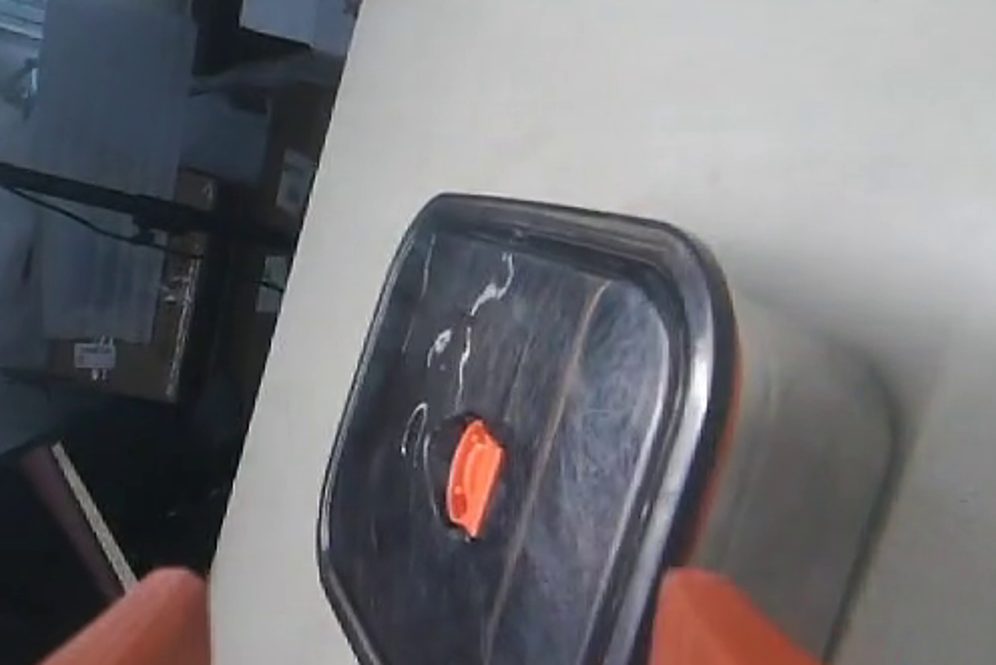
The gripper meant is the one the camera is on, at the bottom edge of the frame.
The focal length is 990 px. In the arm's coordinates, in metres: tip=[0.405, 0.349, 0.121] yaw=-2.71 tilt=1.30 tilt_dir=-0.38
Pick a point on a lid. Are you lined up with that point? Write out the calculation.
Lid: at (577, 402)
Spot straight below the gripper: right of the picture
Gap right in the picture ≈ -0.068 m
Gap up in the picture ≈ 0.069 m
Picture right, in the arm's axes = (cos(yaw), sin(yaw)) = (cos(-2.71), sin(-2.71)) = (-0.908, -0.418)
Picture up, in the arm's axes = (-sin(yaw), cos(yaw)) = (0.418, -0.908)
Move = gap right × picture right + gap up × picture up = -0.068 × (-0.908, -0.418) + 0.069 × (0.418, -0.908) = (0.091, -0.034) m
Target = tip + move = (0.405, 0.349) + (0.091, -0.034) = (0.496, 0.315) m
Distance to move = √(0.091² + (-0.034)²) = 0.097 m
Lined up (within 0.02 m)? 0.097 ≥ 0.02, so no
